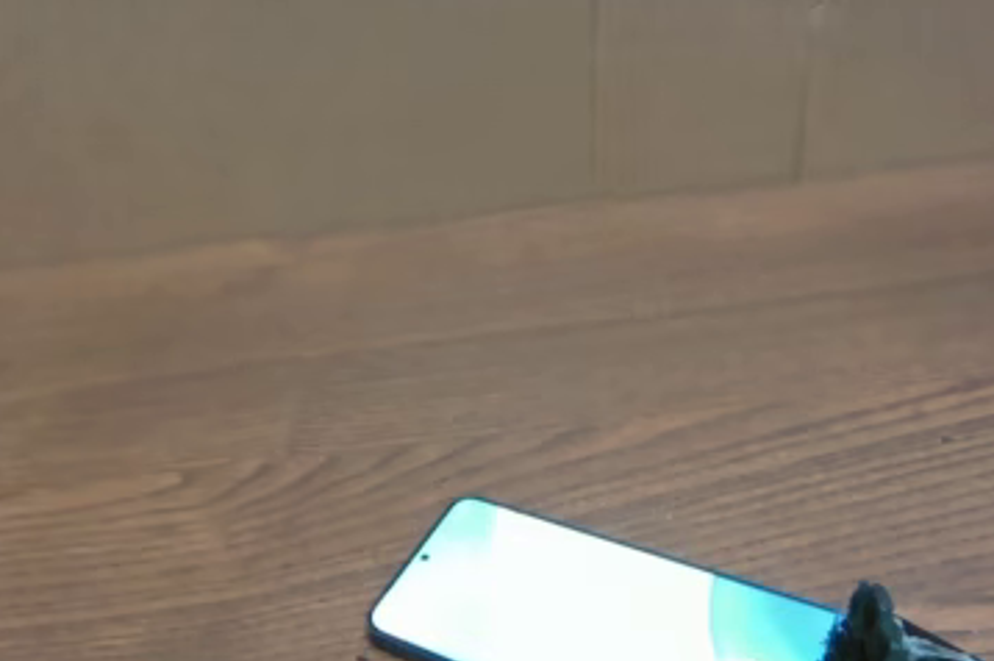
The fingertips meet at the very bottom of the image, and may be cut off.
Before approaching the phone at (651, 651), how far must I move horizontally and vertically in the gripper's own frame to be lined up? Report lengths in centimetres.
7.7 cm to the right, then 14.7 cm down
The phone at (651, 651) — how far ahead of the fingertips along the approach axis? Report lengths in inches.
5.6 in
